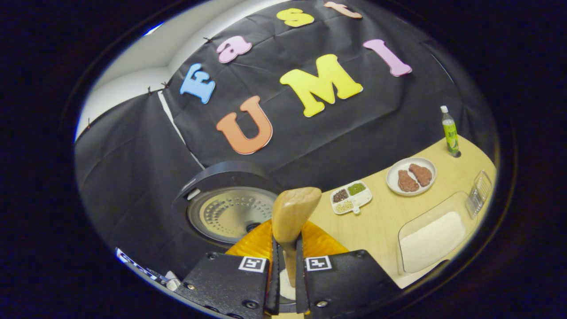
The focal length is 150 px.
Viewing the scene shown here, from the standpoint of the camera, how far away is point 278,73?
2.016 ft

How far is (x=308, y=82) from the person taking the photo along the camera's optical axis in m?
0.61

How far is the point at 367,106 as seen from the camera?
1.923 ft

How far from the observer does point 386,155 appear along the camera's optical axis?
0.66 meters

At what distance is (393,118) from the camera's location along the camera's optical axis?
1.863ft

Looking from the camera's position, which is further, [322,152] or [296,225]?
[322,152]

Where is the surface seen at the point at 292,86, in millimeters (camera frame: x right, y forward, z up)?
(39, 635, 444)

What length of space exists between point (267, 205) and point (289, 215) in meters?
0.13

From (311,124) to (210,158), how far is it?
0.63m

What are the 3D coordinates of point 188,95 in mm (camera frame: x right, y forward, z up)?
(-634, 676, 499)

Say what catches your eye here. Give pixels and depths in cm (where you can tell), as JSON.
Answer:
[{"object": "wooden spoon", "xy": [293, 212], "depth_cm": 9.1}, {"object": "green bottle", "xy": [450, 133]}, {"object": "lid", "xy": [230, 212], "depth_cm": 20.8}]

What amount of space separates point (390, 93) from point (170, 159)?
1.32 m

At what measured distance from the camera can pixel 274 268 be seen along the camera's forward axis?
0.204 ft

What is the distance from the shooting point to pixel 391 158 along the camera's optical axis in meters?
0.66

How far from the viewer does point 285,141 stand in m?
0.73

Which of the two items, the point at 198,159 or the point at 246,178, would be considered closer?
the point at 246,178

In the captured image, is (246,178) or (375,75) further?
(375,75)

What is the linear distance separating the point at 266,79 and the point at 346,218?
0.82m
